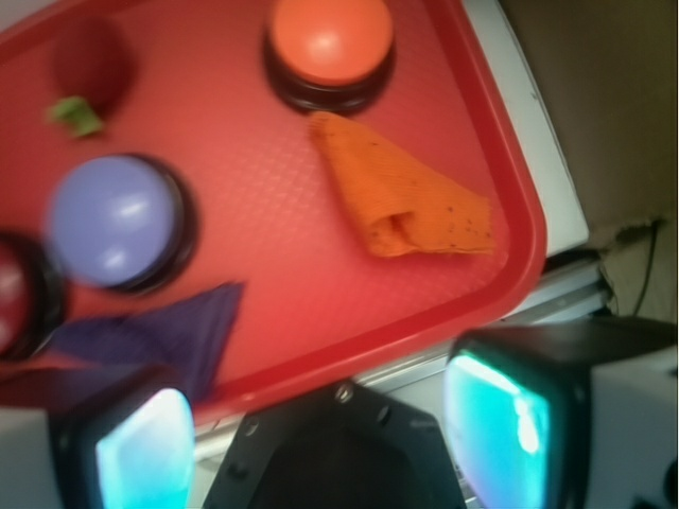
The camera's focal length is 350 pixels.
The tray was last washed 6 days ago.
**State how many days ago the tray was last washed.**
6 days ago

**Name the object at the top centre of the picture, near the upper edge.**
It is an orange dome-shaped push button on a black base.

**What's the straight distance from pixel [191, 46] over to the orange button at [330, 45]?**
approximately 4.0 inches

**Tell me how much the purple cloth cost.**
I can't tell the purple cloth's price from the photo.

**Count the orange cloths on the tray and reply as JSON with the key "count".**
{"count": 1}

